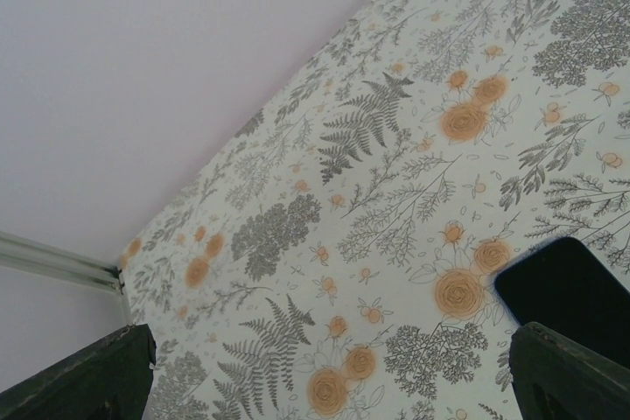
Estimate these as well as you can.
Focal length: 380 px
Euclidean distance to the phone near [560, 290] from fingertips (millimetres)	247
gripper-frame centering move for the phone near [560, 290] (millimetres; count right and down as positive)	(168, 97)
